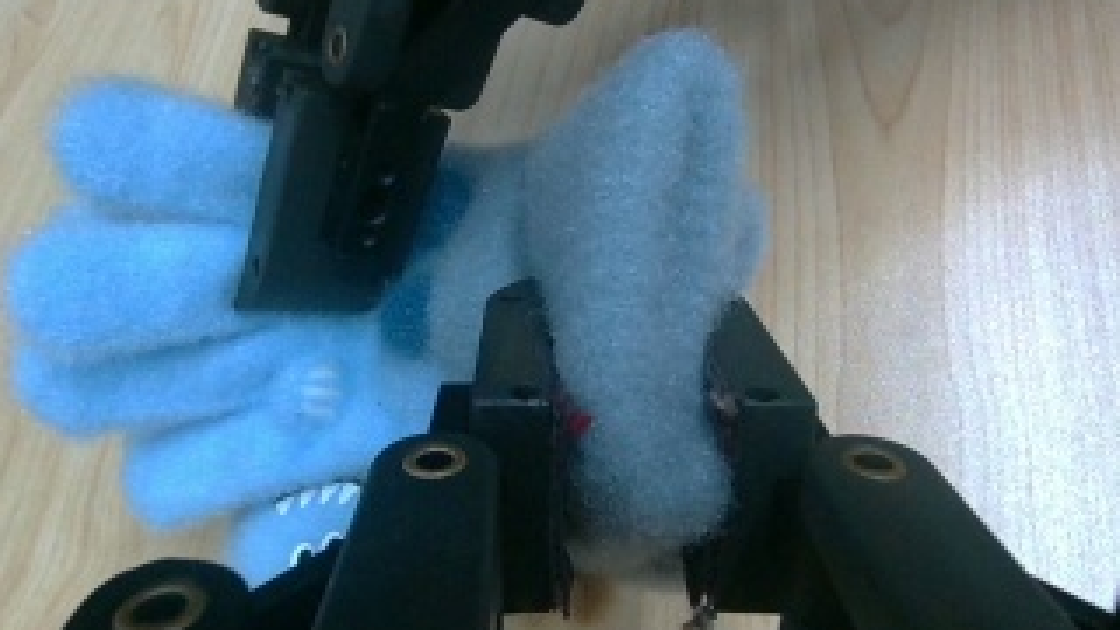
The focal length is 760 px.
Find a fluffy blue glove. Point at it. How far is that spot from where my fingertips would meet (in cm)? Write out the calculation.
Where the fingertips would meet: pixel (607, 362), depth ≈ 11.2 cm
Fluffy blue glove: pixel (257, 404), depth ≈ 11.1 cm
Forward = object depth - fingertip depth = 11.1 - 11.2 = -0.1 cm
Right of the fingertips ≈ -5.1 cm
Down from the fingertips ≈ 0.6 cm
Distance = sqrt(forward^2 + right^2 + down^2) = sqrt((-0.1)^2 + (-5.1)^2 + 0.6^2) = 5.1 cm
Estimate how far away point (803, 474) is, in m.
0.073
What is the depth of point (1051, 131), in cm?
16.0
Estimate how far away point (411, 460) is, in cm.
7.1
